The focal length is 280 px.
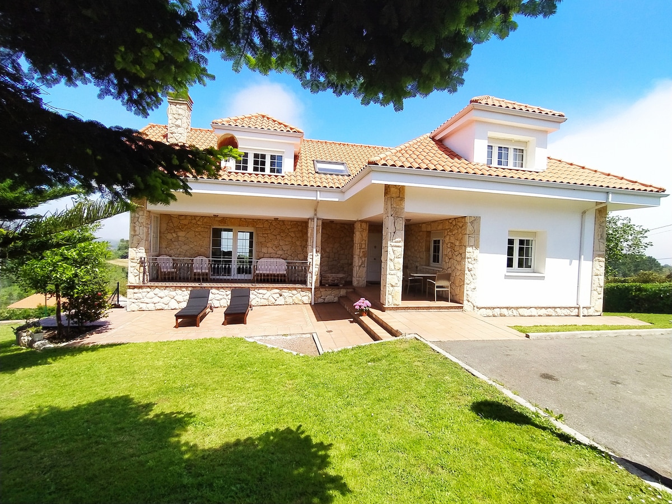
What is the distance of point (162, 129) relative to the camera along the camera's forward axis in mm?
14383

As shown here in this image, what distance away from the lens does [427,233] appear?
13547 millimetres

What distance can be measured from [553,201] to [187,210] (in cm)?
1427

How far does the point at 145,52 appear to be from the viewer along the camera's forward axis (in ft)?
8.09

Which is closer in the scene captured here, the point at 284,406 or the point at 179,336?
the point at 284,406

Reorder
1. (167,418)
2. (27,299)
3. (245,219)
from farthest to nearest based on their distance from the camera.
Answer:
(27,299) → (245,219) → (167,418)

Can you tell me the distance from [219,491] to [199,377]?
10.6ft

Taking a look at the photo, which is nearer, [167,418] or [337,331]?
[167,418]

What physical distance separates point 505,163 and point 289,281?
1072 cm

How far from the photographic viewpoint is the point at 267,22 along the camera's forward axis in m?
2.70

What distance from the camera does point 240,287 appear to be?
40.7 feet

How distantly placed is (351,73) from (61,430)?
19.1 feet

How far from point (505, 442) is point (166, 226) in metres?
15.2

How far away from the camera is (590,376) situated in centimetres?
512

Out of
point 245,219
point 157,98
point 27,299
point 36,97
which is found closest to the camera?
point 36,97

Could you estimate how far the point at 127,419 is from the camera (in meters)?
4.18

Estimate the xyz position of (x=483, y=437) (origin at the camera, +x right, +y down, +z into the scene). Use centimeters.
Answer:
(176, 222, 341)

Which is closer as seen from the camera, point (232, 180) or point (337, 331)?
point (337, 331)

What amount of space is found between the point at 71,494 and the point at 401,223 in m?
8.56

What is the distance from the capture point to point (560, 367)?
5.45 meters

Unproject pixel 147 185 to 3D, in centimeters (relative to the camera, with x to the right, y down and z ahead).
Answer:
(-195, -69, 294)

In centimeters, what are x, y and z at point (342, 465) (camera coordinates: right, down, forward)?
(7, 238, 318)

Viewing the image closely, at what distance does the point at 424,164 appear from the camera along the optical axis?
892 cm
